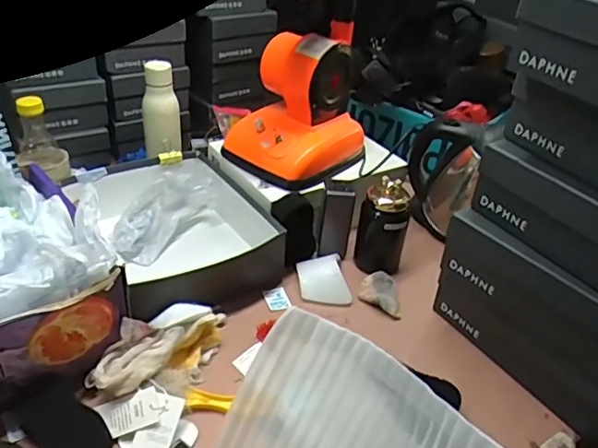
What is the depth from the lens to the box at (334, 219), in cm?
90.9
